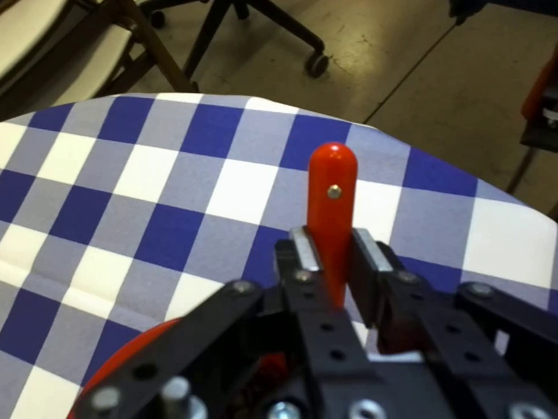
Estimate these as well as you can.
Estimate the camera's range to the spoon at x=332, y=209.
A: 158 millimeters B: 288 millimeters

A

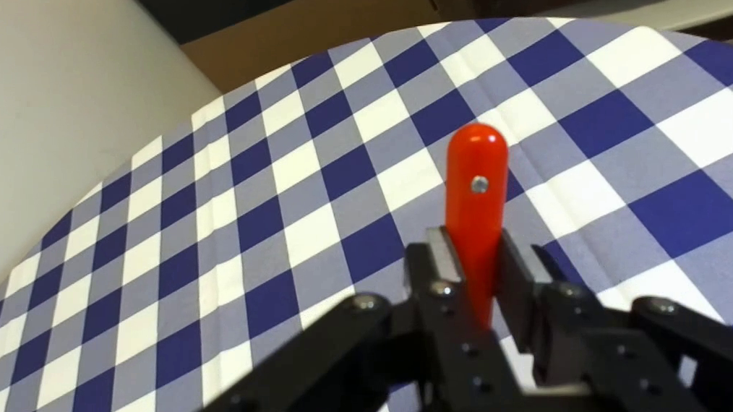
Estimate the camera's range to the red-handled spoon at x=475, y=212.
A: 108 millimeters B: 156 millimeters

B

